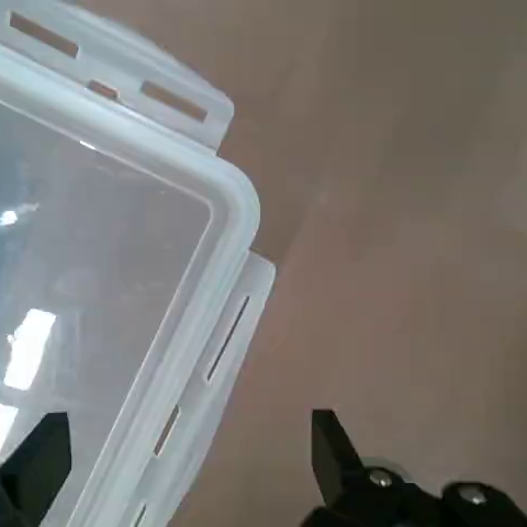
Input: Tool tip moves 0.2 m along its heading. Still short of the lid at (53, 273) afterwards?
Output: No.
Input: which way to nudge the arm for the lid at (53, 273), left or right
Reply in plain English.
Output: From the hand's current position, the lid at (53, 273) is to the left.
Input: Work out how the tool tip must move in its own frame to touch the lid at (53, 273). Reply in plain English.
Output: The TCP reaches the lid at (53, 273) after a tool-frame translation of 0.098 m left, 0.035 m up and 0.122 m forward.
